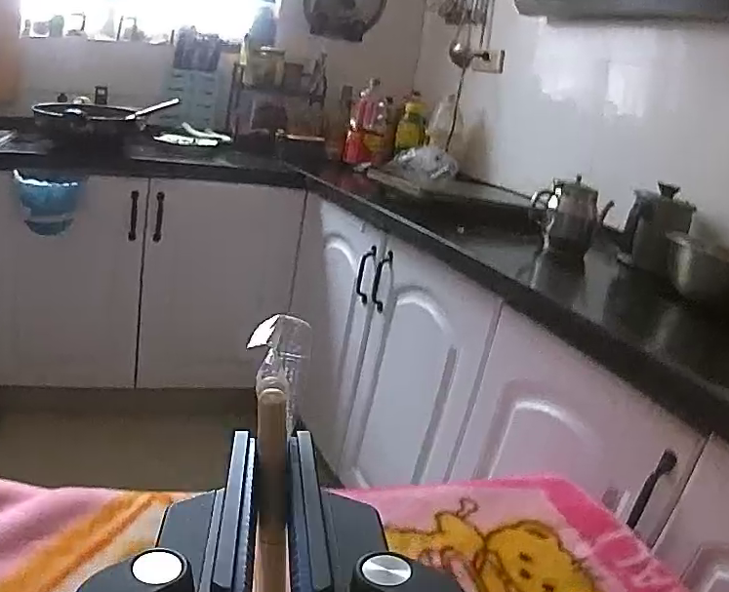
I'd like the distance from the camera to the spot at x=373, y=306.
It's roughly 4.1 feet from the lens.
From where this photo was taken, how far away is the spot at x=267, y=139?
5.9 feet from the camera.
Can you measure the spot at x=425, y=57 to the spot at x=277, y=202?
They're about 3.1 feet apart.
Can you see whether the spot at x=559, y=534 or the spot at x=533, y=581 is farther from the camera?
That's the spot at x=559, y=534.
I need to know: is the spot at x=172, y=567 over 0.4 feet from the camera? Write 1 for yes and 0 for no.
0
